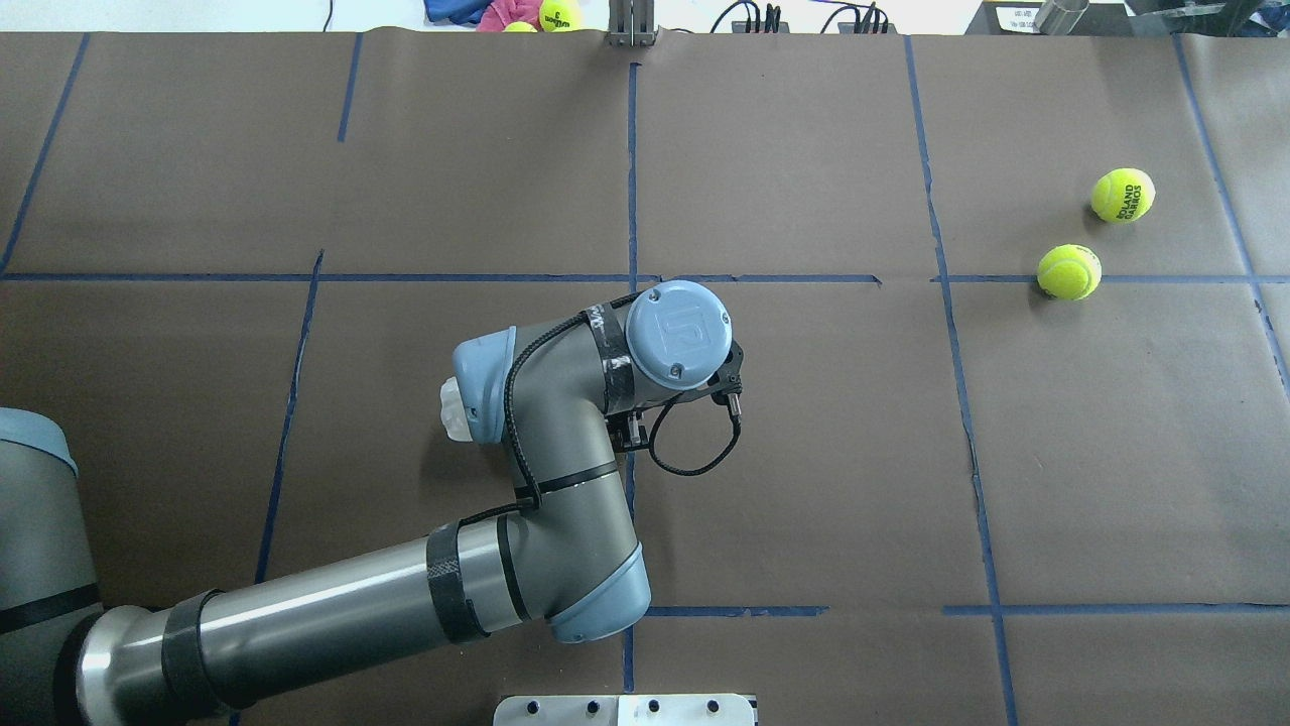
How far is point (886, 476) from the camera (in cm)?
81.3
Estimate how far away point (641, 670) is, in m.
0.73
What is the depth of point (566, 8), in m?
1.12
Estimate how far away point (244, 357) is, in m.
0.85
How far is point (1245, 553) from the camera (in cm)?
79.0
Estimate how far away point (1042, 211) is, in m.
0.94
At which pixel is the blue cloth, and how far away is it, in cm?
(467, 12), 117.5 cm
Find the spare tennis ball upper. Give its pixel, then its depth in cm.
(554, 15), 112.3 cm
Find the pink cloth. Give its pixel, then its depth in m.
(500, 13), 1.159 m
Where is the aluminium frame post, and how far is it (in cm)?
(630, 22), 99.0 cm
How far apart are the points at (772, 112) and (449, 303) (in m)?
0.52
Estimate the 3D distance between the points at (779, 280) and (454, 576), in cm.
58.0
